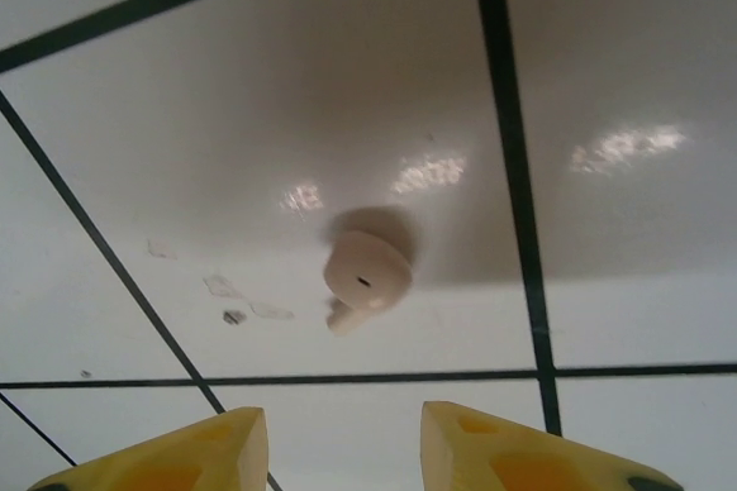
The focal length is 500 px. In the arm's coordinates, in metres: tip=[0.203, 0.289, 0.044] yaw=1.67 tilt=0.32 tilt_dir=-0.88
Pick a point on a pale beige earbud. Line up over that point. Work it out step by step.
Pale beige earbud: at (366, 272)
Going straight down, the gripper lands at: (374, 321)
Error right in the picture ~ -0.001 m
Error up in the picture ~ 0.016 m
Picture right, in the arm's axes = (cos(yaw), sin(yaw)) = (cos(1.67), sin(1.67)) = (-0.099, 0.995)
Picture up, in the arm's axes = (-sin(yaw), cos(yaw)) = (-0.995, -0.099)
Move = error right * picture right + error up * picture up = -0.001 * (-0.099, 0.995) + 0.016 * (-0.995, -0.099) = (-0.016, -0.003) m
Target = tip + move = (0.203, 0.289) + (-0.016, -0.003) = (0.187, 0.286) m
Distance to move = sqrt((-0.016)**2 + (-0.003)**2) = 0.016 m
Lined up already (within 0.02 m)? 0.016 < 0.02, so yes
